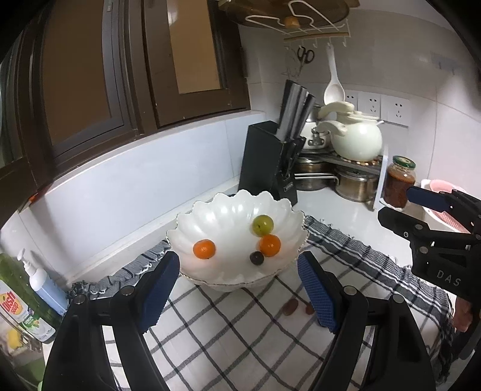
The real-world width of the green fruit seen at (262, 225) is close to 1.9 inches.
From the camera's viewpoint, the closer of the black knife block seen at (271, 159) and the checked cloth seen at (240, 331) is the checked cloth.
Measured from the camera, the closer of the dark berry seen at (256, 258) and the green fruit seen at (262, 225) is the dark berry.
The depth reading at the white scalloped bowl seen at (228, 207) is 18.7 inches.
